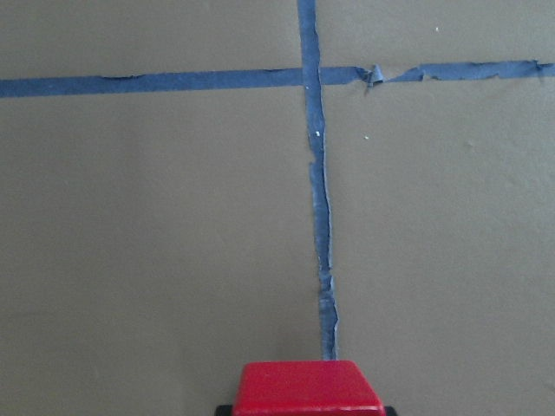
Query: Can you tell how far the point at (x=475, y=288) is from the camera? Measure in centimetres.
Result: about 20.3cm
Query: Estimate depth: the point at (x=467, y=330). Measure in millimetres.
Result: about 200mm
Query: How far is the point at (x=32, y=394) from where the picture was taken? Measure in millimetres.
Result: about 185mm
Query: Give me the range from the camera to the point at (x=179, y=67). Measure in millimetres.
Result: about 213mm
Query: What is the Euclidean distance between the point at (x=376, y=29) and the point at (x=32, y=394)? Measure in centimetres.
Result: about 25.2cm
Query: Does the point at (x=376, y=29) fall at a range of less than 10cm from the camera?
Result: no
